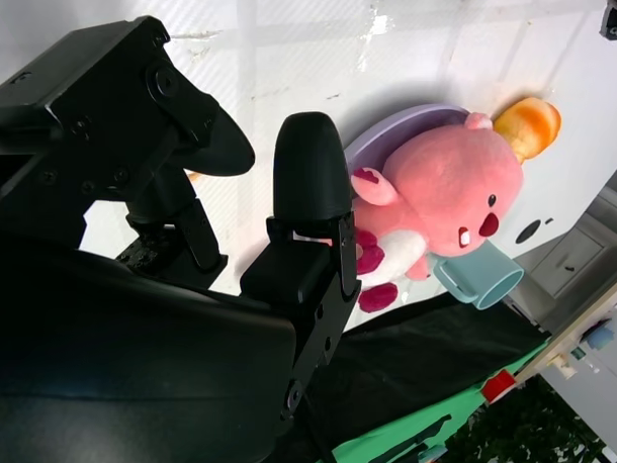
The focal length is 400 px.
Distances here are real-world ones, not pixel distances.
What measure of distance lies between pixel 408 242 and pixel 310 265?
21.9 centimetres

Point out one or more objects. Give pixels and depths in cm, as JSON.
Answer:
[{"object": "doll", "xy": [441, 193], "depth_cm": 30.5}, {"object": "plate", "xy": [394, 131], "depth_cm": 32.4}]

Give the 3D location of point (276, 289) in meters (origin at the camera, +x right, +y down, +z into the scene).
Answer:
(-0.009, 0.016, 0.112)

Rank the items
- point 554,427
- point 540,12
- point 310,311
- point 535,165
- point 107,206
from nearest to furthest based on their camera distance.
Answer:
1. point 310,311
2. point 107,206
3. point 540,12
4. point 535,165
5. point 554,427

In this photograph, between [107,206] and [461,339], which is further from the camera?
[461,339]

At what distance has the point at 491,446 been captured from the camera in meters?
4.189

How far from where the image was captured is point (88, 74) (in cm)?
7.1

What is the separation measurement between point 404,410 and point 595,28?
0.772m

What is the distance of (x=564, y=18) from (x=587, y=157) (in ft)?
1.099

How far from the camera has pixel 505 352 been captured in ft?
3.435

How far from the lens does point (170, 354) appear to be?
2.55 inches

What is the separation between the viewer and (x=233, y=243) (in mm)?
345

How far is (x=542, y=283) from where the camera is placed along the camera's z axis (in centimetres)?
198.0

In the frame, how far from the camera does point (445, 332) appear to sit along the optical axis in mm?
1026

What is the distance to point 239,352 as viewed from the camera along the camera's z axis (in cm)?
7.5

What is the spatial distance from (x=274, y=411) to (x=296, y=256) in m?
0.047

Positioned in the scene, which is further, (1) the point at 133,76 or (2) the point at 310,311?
(2) the point at 310,311

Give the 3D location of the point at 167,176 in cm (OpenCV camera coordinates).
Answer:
(-4.1, -1.6, 11.4)
